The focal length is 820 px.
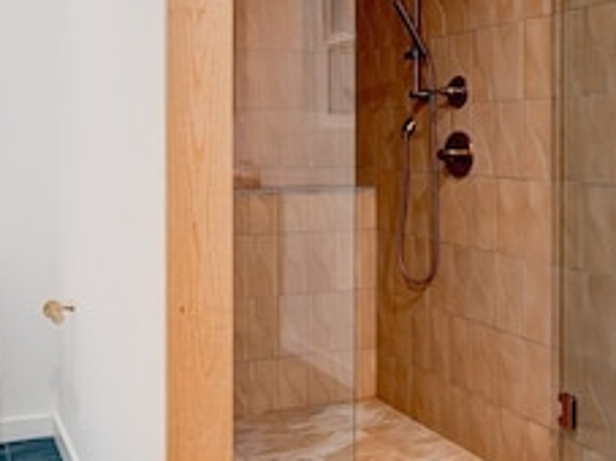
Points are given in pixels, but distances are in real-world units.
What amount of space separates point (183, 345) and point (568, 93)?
4.82 feet

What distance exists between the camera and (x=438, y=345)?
3270 millimetres

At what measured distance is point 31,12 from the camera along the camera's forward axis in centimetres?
316

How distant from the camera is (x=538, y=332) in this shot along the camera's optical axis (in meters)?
2.75

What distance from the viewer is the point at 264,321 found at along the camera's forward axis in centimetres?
246

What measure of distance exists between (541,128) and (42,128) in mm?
1926

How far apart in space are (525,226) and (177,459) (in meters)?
1.48

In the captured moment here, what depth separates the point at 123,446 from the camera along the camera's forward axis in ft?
7.18

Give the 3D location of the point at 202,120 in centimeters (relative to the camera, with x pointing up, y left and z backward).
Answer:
(24, 23, -173)

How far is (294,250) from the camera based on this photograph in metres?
2.52

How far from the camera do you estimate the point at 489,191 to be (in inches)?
116

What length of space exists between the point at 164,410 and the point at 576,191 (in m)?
1.44

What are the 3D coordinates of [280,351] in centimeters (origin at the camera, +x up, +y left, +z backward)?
(-35, 9, -251)

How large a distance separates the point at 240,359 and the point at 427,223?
120cm

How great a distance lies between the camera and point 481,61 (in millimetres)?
2916

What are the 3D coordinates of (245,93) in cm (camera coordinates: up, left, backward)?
(39, 18, -228)

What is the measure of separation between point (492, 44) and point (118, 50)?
138 cm

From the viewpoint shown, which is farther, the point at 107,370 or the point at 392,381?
the point at 392,381

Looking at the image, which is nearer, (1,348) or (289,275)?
(289,275)

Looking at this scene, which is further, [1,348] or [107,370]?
[1,348]

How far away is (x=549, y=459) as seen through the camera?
2.73 meters
